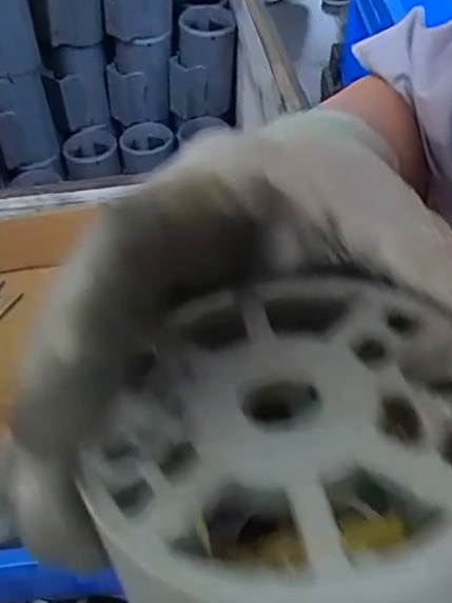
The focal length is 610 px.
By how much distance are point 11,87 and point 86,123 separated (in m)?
0.132

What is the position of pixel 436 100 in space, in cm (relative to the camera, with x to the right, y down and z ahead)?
(9.8, -9.3, 29.8)

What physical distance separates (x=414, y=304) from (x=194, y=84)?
0.815 metres

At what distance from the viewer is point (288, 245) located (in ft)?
0.488

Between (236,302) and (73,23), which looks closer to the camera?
(236,302)

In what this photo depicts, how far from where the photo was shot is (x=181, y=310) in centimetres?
14.3

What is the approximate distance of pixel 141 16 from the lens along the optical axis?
2.720 feet

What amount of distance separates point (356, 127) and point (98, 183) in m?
0.376

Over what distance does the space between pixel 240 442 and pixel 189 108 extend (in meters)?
0.861

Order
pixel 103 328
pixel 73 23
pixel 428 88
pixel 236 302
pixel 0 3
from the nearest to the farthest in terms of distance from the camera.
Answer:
pixel 103 328
pixel 236 302
pixel 428 88
pixel 0 3
pixel 73 23

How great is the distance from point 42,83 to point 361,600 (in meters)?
0.859

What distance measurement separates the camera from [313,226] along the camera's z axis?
15.0 cm

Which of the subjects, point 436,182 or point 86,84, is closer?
point 436,182

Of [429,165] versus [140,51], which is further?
[140,51]

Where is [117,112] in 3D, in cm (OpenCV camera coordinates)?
(-16.0, -27.6, 91.0)

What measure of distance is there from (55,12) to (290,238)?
2.531ft

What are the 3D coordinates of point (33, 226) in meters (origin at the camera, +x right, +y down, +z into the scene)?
(-0.176, -0.067, 0.552)

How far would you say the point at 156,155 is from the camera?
87.6cm

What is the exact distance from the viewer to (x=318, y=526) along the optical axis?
9.3 centimetres

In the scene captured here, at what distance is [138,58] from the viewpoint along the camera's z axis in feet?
2.819

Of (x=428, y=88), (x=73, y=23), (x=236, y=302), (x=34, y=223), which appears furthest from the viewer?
(x=73, y=23)

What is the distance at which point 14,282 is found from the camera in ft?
1.814

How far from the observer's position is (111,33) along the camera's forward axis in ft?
2.730
